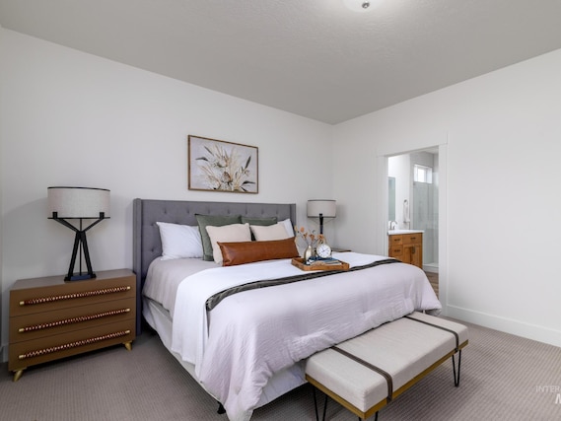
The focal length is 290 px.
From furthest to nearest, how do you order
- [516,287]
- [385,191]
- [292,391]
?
[385,191] → [516,287] → [292,391]

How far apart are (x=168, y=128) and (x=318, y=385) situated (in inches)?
115

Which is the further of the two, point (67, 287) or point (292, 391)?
point (67, 287)

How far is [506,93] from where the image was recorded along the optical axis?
288cm

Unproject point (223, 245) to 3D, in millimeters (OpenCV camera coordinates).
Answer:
(-501, 306, 2605)

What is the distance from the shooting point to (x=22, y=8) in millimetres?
2242

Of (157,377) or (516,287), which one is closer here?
(157,377)

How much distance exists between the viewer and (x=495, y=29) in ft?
7.45

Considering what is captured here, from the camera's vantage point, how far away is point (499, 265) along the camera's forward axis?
2942 millimetres

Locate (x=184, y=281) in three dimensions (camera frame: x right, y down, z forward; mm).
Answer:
(-667, 498, 2076)

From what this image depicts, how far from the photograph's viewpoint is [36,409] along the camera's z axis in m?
1.82

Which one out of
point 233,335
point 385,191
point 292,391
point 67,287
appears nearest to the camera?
point 233,335

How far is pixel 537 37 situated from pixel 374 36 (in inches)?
54.5

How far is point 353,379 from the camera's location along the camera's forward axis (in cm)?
141

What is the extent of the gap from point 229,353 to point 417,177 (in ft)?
18.8

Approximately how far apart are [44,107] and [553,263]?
15.7 feet

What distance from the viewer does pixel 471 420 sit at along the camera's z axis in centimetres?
163

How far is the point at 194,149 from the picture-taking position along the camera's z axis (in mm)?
3446

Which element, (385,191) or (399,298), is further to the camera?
(385,191)

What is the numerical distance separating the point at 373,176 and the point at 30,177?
12.6 feet

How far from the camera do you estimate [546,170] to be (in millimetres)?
2619

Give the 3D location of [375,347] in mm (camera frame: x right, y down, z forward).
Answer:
(568, 817, 1717)

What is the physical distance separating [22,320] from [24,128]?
1.57 m
